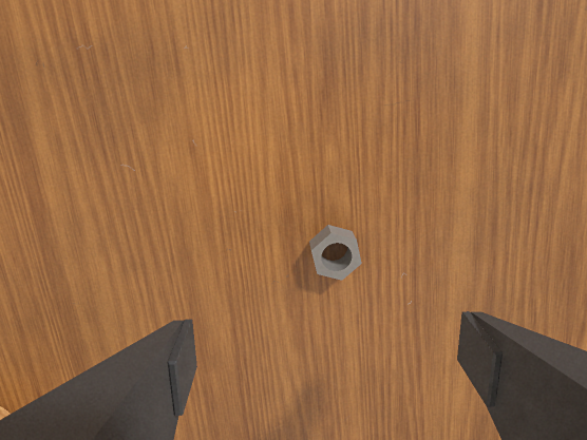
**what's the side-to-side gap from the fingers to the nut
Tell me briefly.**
0.9 cm right or so.

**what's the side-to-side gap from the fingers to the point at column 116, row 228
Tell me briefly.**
7.1 cm left or so.

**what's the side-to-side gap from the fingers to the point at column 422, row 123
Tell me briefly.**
3.6 cm right or so.

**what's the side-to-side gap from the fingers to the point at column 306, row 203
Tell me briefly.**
0.3 cm left or so.

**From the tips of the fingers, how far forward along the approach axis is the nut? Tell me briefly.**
4.1 cm ahead.

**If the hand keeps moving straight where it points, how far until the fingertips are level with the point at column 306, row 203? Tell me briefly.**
4.5 cm more.

